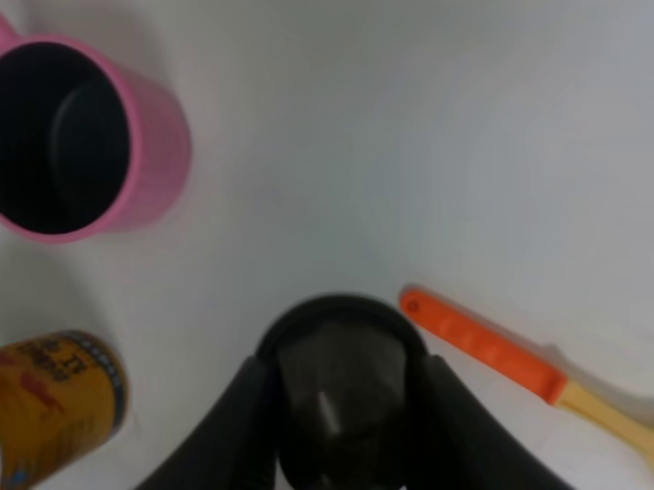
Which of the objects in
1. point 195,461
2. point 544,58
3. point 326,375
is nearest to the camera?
point 195,461

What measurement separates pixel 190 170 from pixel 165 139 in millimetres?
33

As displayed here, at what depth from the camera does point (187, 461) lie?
0.269 ft

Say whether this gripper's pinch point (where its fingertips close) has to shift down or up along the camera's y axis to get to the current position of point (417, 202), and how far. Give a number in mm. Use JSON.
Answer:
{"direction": "up", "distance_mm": 49}

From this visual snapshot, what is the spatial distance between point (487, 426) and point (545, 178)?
0.20 metres

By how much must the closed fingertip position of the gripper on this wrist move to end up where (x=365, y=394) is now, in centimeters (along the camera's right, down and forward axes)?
(0.3, -0.6, -2.1)

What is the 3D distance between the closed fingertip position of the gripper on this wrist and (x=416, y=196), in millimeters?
173

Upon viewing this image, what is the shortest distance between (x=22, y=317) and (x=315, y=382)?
0.28m

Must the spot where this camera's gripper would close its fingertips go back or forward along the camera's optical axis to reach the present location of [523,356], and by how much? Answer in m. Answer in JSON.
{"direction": "forward", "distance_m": 0.146}

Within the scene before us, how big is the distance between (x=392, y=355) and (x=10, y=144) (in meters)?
0.24

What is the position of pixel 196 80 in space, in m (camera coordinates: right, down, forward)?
(-0.064, -0.080, 0.301)

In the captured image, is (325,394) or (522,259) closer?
(325,394)

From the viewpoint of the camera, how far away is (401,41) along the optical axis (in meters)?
0.28

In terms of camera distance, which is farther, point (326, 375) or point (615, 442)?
point (615, 442)

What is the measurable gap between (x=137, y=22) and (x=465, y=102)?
0.16m

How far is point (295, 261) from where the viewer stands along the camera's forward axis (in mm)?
295

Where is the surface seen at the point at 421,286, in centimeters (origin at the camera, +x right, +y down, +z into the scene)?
(4.2, 1.9, 28.2)

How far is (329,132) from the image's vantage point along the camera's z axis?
28.8 cm

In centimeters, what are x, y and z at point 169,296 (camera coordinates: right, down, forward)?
(-8.0, 2.5, 31.1)

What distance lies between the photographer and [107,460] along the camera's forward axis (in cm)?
32.4

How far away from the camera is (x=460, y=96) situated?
274 millimetres

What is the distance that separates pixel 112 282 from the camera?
0.32 metres

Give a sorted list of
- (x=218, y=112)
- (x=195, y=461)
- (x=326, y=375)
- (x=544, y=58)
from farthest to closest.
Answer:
(x=218, y=112) > (x=544, y=58) > (x=326, y=375) > (x=195, y=461)

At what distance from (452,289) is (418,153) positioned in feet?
0.21

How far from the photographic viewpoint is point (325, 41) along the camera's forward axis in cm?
28.6

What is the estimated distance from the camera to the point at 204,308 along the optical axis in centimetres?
30.7

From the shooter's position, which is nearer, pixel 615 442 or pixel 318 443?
pixel 318 443
